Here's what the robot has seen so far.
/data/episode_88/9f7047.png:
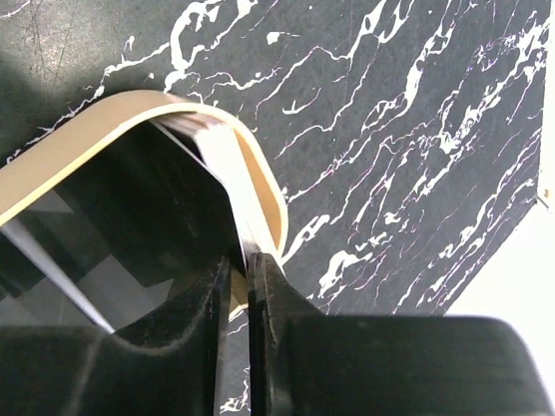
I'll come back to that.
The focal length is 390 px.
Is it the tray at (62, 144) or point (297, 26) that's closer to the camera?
the tray at (62, 144)
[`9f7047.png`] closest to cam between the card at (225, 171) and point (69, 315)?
the card at (225, 171)
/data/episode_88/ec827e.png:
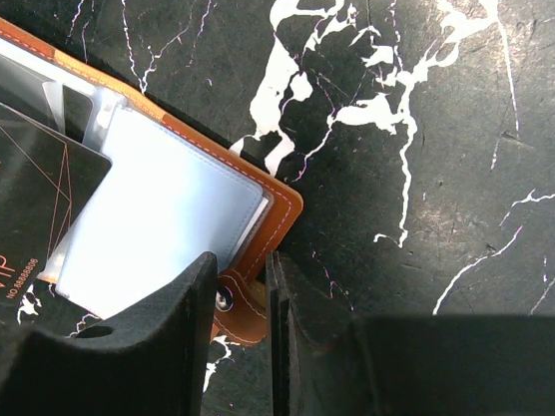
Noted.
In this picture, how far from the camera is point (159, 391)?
59 mm
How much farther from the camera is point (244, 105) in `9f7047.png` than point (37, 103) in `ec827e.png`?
58 mm
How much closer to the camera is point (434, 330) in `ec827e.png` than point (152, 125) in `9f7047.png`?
116 mm
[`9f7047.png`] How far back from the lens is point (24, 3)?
124 mm
